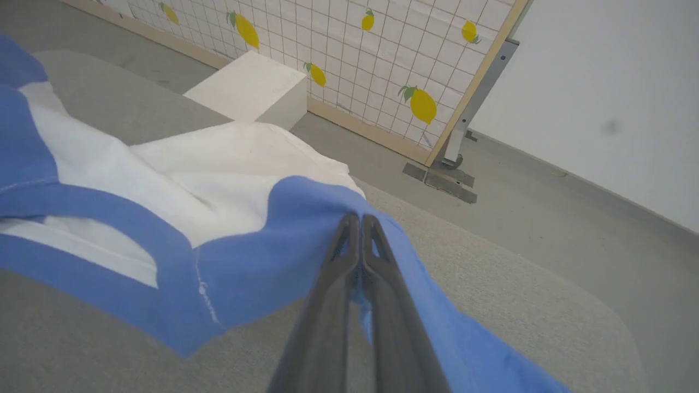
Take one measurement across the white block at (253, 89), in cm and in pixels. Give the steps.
Real size ≈ 29.9 cm
Endpoints: (215, 73), (305, 112)
Size in pixels = sqrt((305 - 215)^2 + (112 - 73)^2) = 98 px
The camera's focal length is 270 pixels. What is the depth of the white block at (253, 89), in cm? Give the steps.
Distance from the camera = focal length * real size / size in pixels = 270 * 29.9 / 98 = 82.4 cm
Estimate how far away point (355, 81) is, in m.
0.786
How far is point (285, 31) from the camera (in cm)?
77.1
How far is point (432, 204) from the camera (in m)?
0.807
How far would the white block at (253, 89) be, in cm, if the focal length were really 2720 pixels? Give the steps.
Distance from the camera = focal length * real size / size in pixels = 2720 * 29.9 / 98 = 829.9 cm
